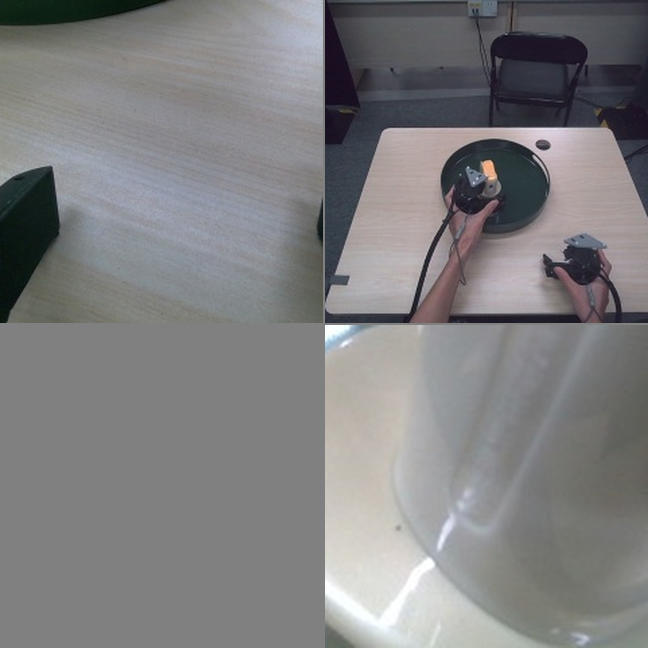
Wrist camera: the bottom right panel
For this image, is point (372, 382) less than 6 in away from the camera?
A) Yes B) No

A)

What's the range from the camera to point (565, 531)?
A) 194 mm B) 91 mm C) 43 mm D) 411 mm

C)

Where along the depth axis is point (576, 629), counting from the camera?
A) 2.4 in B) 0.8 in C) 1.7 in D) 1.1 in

A)

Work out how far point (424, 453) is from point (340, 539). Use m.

0.015 m

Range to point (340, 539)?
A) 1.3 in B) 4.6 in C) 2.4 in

C)

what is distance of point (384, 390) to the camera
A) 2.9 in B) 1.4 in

A)

